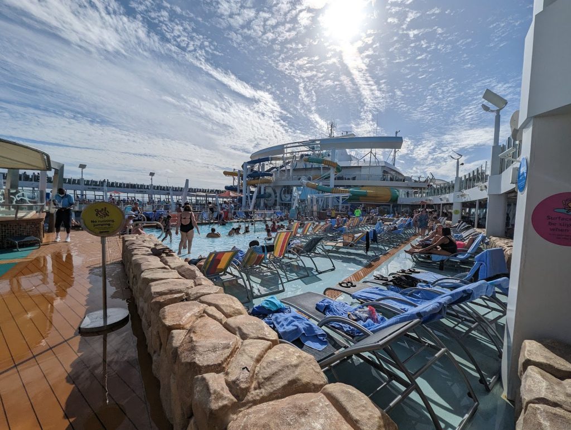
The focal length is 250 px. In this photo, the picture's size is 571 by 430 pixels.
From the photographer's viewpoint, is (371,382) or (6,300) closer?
(371,382)

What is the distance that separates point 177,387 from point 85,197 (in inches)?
1818

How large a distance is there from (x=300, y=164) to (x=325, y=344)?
130 feet

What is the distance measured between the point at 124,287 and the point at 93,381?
2214 millimetres

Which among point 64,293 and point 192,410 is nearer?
point 192,410

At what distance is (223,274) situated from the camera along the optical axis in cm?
418

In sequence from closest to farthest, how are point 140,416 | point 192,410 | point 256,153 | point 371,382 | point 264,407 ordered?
1. point 264,407
2. point 192,410
3. point 140,416
4. point 371,382
5. point 256,153

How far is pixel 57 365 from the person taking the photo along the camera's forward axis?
1.98 meters

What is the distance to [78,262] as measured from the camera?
5.02 m

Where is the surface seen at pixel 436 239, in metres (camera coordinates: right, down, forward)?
(3.81, 0.62, 6.28)

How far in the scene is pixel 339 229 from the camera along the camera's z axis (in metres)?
9.99

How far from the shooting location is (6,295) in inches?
127

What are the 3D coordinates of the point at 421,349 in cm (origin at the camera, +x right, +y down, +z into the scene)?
(98, 97, 180)

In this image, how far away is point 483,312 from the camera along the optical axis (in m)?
3.35

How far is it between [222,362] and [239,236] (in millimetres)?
10724

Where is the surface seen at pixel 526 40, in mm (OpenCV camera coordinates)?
(1721, -1245, 1781)

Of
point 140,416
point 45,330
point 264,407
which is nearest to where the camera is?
point 264,407

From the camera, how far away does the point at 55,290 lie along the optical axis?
11.4ft

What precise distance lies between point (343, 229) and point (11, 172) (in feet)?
36.9

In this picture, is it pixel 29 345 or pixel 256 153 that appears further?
pixel 256 153

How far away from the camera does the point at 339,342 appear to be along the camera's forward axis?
7.11ft

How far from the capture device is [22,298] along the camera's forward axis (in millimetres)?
3178

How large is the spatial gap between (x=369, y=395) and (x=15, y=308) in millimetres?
3899
